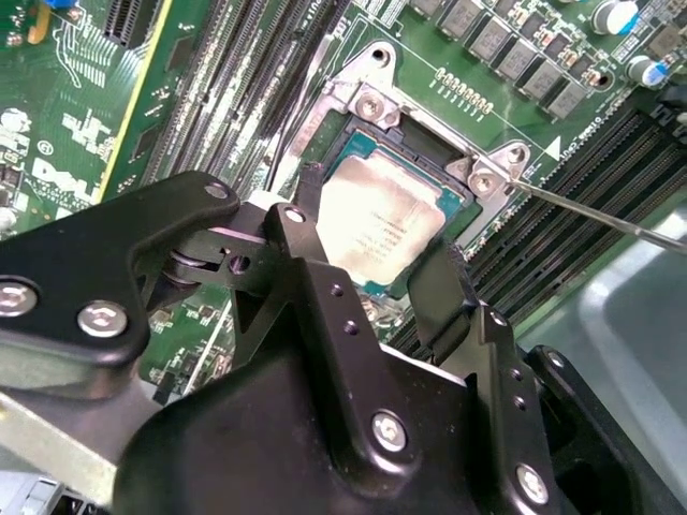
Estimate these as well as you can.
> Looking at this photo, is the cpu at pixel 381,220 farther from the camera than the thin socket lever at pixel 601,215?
Yes.
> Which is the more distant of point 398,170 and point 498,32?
point 398,170
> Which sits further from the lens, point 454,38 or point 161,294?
point 454,38
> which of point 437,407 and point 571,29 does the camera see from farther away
point 571,29
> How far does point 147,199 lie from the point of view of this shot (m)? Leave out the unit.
0.088
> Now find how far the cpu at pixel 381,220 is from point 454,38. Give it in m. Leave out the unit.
0.061
